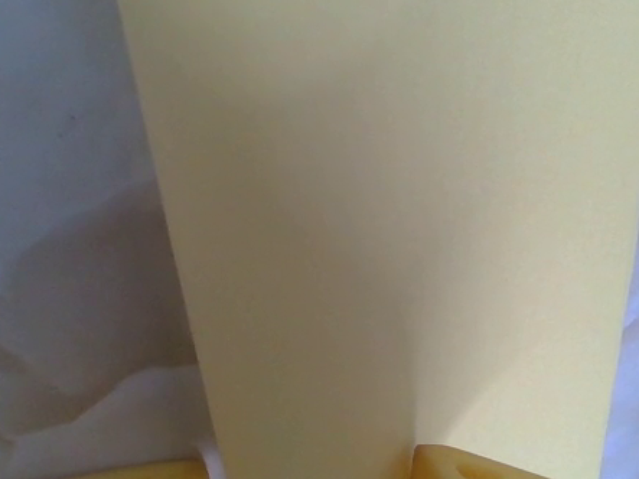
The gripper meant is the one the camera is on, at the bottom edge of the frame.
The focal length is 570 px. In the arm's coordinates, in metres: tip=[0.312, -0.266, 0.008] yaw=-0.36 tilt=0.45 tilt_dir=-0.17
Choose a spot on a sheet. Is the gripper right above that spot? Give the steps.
Sheet: at (420, 202)
Spot straight below the gripper: (299, 471)
Gap right in the image: about 0.019 m
Gap up in the image: about 0.043 m
Image right, in the arm's axes = (cos(yaw), sin(yaw)) = (cos(-0.36), sin(-0.36)) = (0.936, -0.352)
Image up, in the arm's axes = (-sin(yaw), cos(yaw)) = (0.352, 0.936)
Move = gap right * image right + gap up * image up = 0.019 * (0.936, -0.352) + 0.043 * (0.352, 0.936) = (0.033, 0.034) m
Goal = tip + move = (0.312, -0.266) + (0.033, 0.034) = (0.345, -0.232) m
Distance to move = sqrt(0.033^2 + 0.034^2) = 0.047 m
Lined up (within 0.02 m)? 0.047 >= 0.02, so no
